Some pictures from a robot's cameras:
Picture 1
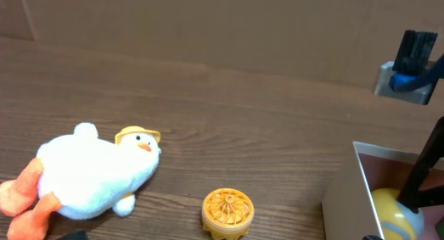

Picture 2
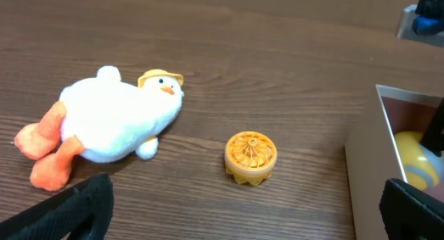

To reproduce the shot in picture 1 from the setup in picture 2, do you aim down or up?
Up.
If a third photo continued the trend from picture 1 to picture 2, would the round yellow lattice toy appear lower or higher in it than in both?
Higher.
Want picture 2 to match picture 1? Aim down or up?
Up.
